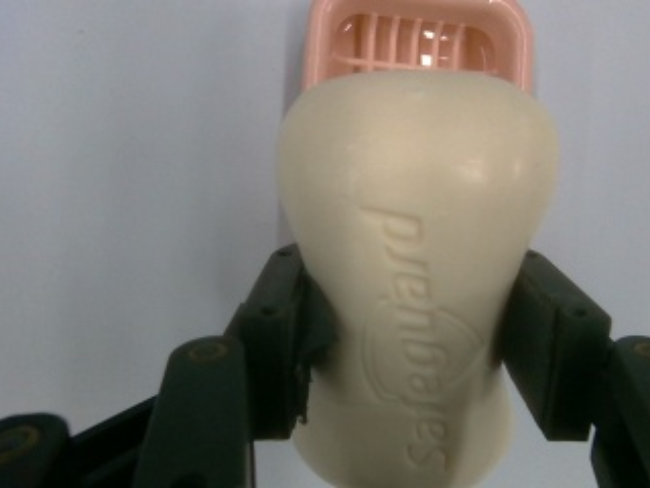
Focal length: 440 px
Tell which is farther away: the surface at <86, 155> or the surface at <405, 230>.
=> The surface at <86, 155>
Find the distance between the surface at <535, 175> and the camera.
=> About 0.077 m
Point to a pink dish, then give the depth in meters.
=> <417, 47>, 0.170 m
